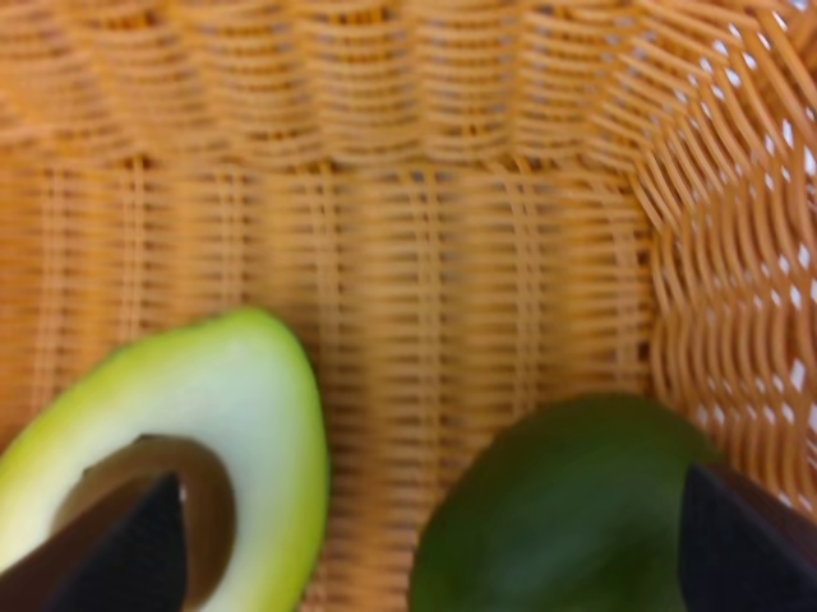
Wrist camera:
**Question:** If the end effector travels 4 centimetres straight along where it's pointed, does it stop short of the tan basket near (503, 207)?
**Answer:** yes

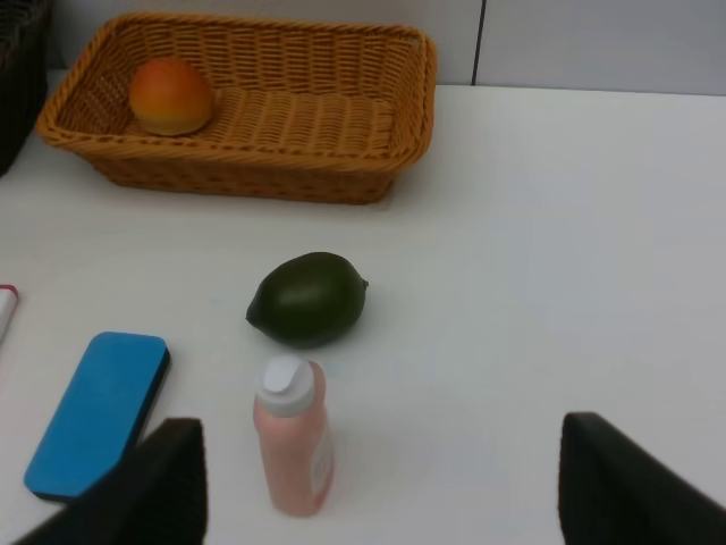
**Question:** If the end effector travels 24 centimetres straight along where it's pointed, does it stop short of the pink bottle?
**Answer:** no

